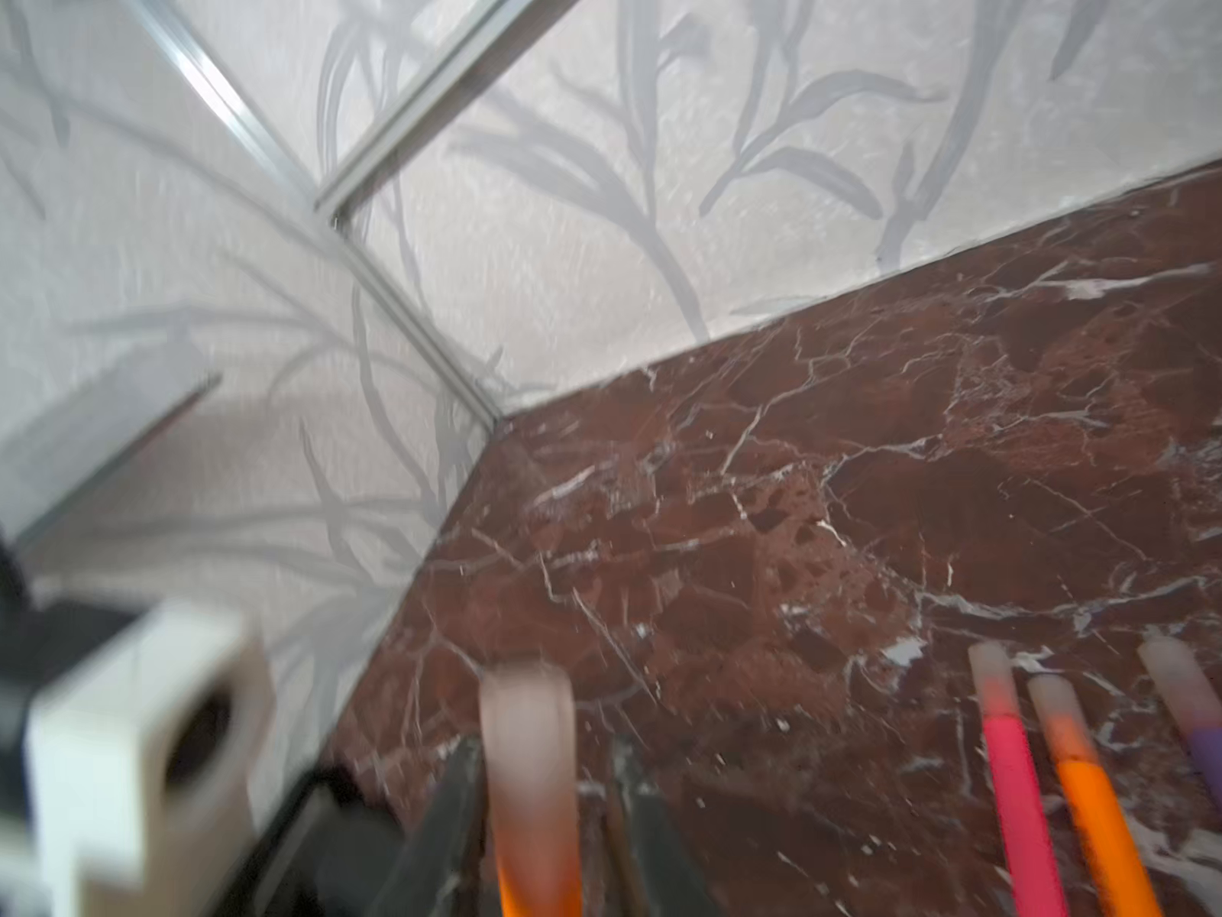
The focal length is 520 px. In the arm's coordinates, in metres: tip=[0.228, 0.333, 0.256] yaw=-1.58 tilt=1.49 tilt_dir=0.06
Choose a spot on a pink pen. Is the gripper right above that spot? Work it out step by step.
Pink pen: pixel (1013, 772)
Spot straight below the gripper: (532, 757)
Offset right in the image ~ 0.080 m
Offset up in the image ~ 0.067 m (measured parallel to the ground, though from here the point appears below the landing spot)
Image right, in the arm's axes = (cos(yaw), sin(yaw)) = (cos(-1.58), sin(-1.58)) = (-0.009, -1.000)
Image up, in the arm's axes = (-sin(yaw), cos(yaw)) = (1.000, -0.009)
Move = offset right * image right + offset up * image up = 0.080 * (-0.009, -1.000) + 0.067 * (1.000, -0.009) = (0.066, -0.081) m
Target = tip + move = (0.228, 0.333) + (0.066, -0.081) = (0.294, 0.252) m
Length of the move = sqrt(0.066**2 + (-0.081)**2) = 0.104 m
Lined up (within 0.02 m)? 0.104 >= 0.02, so no
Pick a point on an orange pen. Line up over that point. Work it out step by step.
Orange pen: pixel (1115, 864)
Spot straight below the gripper: (532, 757)
Offset right in the image ~ 0.091 m
Offset up in the image ~ 0.032 m (measured parallel to the ground, though from here the point appears below the landing spot)
Image right, in the arm's axes = (cos(yaw), sin(yaw)) = (cos(-1.58), sin(-1.58)) = (-0.009, -1.000)
Image up, in the arm's axes = (-sin(yaw), cos(yaw)) = (1.000, -0.009)
Move = offset right * image right + offset up * image up = 0.091 * (-0.009, -1.000) + 0.032 * (1.000, -0.009) = (0.031, -0.091) m
Target = tip + move = (0.228, 0.333) + (0.031, -0.091) = (0.259, 0.242) m
Length of the move = sqrt(0.031**2 + (-0.091)**2) = 0.096 m
Lined up before moving (within 0.02 m)? 0.096 >= 0.02, so no
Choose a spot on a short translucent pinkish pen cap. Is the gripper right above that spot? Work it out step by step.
Short translucent pinkish pen cap: pixel (987, 654)
Spot straight below the gripper: (532, 757)
Offset right in the image ~ 0.103 m
Offset up in the image ~ 0.114 m
Image right, in the arm's axes = (cos(yaw), sin(yaw)) = (cos(-1.58), sin(-1.58)) = (-0.009, -1.000)
Image up, in the arm's axes = (-sin(yaw), cos(yaw)) = (1.000, -0.009)
Move = offset right * image right + offset up * image up = 0.103 * (-0.009, -1.000) + 0.114 * (1.000, -0.009) = (0.113, -0.104) m
Target = tip + move = (0.228, 0.333) + (0.113, -0.104) = (0.341, 0.229) m
Length of the move = sqrt(0.113**2 + (-0.104)**2) = 0.154 m
Lined up (within 0.02 m)? 0.154 >= 0.02, so no
